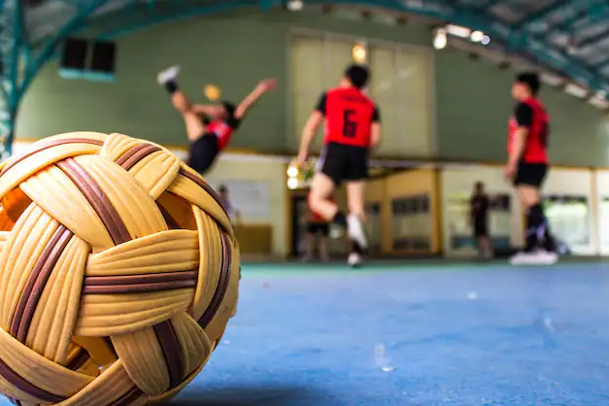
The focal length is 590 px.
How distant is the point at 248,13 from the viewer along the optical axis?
16.4 m

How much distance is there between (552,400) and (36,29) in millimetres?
15392

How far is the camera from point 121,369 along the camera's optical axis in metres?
0.91

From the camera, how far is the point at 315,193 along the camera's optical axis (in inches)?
219

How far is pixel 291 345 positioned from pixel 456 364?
1.71ft

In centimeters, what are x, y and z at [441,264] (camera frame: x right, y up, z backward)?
(199, -89, -854)

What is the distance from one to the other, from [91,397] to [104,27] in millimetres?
15499

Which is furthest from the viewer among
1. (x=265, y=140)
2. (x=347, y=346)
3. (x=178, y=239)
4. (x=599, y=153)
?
(x=599, y=153)

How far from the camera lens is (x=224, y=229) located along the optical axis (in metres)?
1.04

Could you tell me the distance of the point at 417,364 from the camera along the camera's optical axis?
4.65ft

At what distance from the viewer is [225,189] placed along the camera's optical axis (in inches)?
588

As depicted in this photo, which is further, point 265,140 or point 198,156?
point 265,140

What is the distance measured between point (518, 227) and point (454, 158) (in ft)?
9.51

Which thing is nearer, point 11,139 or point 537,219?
point 537,219

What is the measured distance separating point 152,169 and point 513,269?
226 inches

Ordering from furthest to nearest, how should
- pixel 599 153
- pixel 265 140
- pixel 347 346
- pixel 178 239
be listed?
pixel 599 153 → pixel 265 140 → pixel 347 346 → pixel 178 239

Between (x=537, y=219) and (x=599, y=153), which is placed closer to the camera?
(x=537, y=219)

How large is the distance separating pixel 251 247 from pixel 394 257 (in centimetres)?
389

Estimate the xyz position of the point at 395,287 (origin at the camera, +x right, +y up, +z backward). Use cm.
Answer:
(60, -56, -388)

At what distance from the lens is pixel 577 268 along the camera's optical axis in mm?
5935

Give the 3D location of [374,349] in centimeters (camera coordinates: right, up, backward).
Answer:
(20, -41, -165)

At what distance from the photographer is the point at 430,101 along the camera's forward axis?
1825 centimetres

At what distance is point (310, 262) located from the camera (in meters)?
11.1
